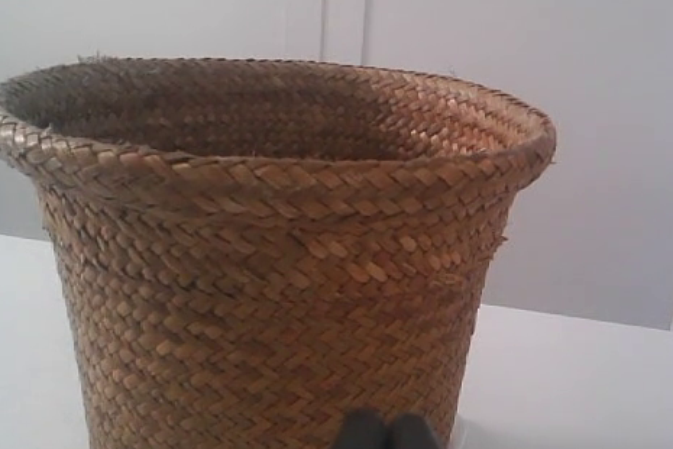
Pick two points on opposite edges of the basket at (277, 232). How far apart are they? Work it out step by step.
True size ~ 19.9 cm
Edge pixels: (74, 336), (509, 208)
Size in pixels = sqrt((509 - 74)**2 + (336 - 208)**2) = 453 px
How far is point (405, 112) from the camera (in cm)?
43.9
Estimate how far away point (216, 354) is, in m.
0.281
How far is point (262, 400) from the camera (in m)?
0.289
